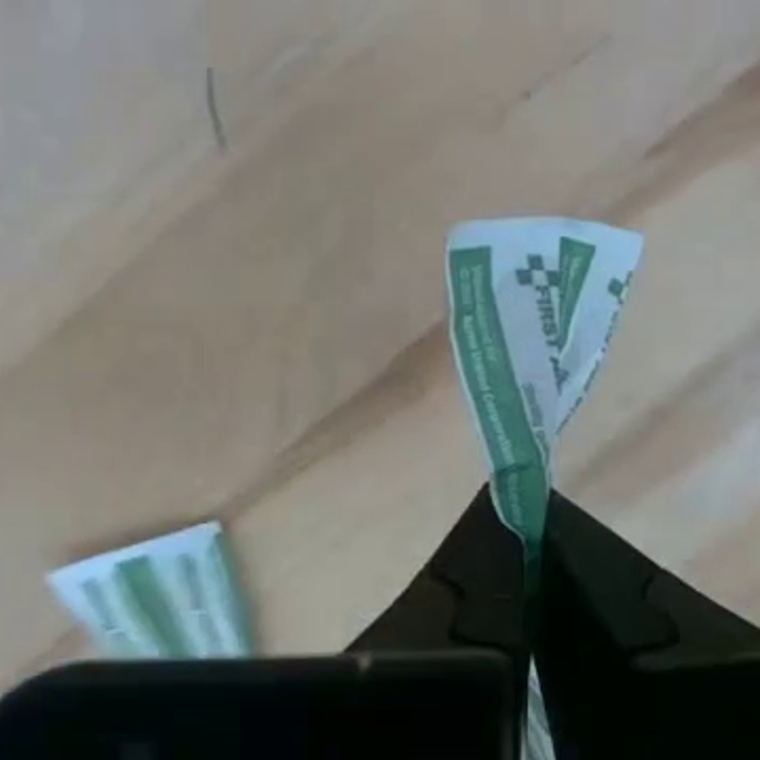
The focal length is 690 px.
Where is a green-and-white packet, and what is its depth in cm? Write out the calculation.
Position in the image: (150, 594)
Edge pixels: (88, 631), (237, 586)
Apparent size = √((237 − 88)² + (631 − 586)²) = 156 px
Physical size ≈ 3.3 cm
Distance from the camera = focal length × physical size ÷ apparent size = 690 × 3.3 ÷ 156 = 14.6 cm
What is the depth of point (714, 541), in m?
0.17
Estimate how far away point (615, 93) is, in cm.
12.7
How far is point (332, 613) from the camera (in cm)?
15.9
